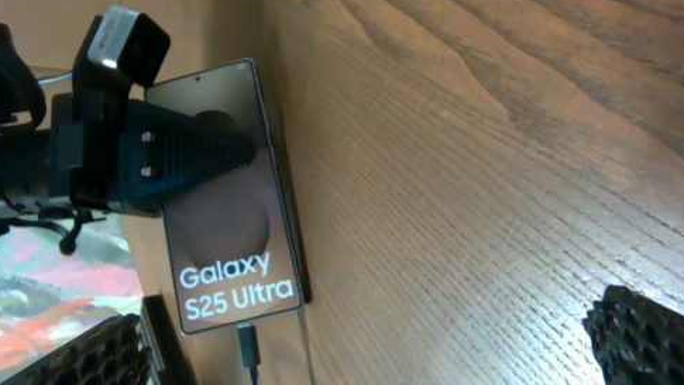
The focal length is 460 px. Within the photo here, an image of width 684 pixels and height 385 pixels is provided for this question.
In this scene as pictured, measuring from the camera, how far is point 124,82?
0.971 feet

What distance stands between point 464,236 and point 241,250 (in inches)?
6.08

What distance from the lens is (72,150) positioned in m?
0.25

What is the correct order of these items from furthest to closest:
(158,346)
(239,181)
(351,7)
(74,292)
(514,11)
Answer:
(74,292) → (158,346) → (239,181) → (351,7) → (514,11)

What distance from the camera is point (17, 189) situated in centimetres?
27.6

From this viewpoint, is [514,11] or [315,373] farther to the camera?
[315,373]

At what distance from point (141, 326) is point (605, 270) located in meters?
0.52

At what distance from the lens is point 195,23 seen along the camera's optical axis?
412mm

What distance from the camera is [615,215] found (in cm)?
13.1

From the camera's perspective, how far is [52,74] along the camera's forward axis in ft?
2.33

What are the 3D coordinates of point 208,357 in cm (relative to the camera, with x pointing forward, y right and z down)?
(42.5, -12.2, 15.1)

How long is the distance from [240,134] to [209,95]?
0.04 metres

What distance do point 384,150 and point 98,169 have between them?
0.17m

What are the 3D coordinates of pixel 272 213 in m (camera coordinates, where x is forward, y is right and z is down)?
(0.279, -0.042, 0.013)

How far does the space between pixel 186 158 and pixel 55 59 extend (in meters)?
0.59

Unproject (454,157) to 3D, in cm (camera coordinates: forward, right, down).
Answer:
(17.8, 4.4, -1.4)

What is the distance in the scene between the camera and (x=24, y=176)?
27.5cm

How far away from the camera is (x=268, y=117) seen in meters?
0.30

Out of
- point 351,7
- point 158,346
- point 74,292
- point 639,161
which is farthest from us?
point 74,292

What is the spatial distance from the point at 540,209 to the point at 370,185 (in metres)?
0.09

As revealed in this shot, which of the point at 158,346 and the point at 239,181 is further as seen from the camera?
the point at 158,346

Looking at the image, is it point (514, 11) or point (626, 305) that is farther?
point (514, 11)

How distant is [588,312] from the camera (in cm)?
13.9
